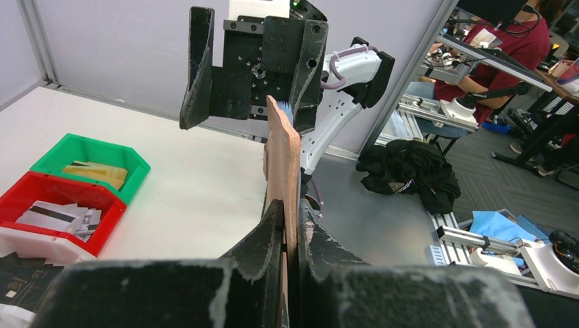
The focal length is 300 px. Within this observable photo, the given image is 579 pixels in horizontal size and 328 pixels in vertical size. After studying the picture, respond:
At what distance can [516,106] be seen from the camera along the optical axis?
166.44 inches

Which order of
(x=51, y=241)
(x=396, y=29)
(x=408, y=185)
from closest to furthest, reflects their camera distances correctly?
(x=51, y=241) → (x=396, y=29) → (x=408, y=185)

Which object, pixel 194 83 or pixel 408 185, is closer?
pixel 194 83

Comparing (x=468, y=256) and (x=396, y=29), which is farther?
(x=468, y=256)

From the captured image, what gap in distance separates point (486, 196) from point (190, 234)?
2.682 metres

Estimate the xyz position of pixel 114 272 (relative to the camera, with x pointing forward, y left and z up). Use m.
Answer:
(0.035, 0.021, -0.013)

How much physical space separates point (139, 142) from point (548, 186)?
12.204ft

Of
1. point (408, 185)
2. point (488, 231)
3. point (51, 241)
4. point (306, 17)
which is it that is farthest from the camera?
point (488, 231)

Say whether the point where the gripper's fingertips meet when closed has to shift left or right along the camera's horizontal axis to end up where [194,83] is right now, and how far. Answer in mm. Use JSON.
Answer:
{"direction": "left", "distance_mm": 80}

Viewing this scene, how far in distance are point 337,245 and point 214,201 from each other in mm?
669

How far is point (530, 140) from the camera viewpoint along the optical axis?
3.384m

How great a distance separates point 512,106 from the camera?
13.779ft

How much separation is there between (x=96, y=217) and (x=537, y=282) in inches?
43.04

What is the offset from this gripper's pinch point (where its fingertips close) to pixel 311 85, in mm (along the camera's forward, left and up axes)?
(129, -18, 94)

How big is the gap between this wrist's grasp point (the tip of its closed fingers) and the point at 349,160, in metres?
0.854

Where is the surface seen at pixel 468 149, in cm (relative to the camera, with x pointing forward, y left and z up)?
(308.7, -183.6, 16.4)

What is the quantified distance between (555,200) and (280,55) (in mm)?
3580

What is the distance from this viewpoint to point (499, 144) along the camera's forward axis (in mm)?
3384

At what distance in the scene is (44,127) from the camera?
2.430 ft

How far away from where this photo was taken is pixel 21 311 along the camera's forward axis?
1.367 feet

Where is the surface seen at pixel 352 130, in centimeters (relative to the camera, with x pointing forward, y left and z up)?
(96.0, -19.0, 11.0)

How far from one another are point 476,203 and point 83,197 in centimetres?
268.3

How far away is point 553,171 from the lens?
3199 millimetres

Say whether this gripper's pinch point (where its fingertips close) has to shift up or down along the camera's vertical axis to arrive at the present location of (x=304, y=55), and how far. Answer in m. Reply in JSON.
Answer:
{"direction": "up", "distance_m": 0.117}

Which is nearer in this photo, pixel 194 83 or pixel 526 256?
pixel 194 83

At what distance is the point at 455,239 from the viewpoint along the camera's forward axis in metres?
0.835

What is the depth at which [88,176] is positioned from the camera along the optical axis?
64.7 centimetres
